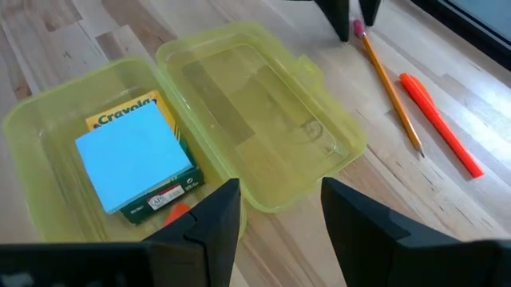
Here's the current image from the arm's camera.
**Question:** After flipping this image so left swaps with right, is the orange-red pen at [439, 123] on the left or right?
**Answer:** left

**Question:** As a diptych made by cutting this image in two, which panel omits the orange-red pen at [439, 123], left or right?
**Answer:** left

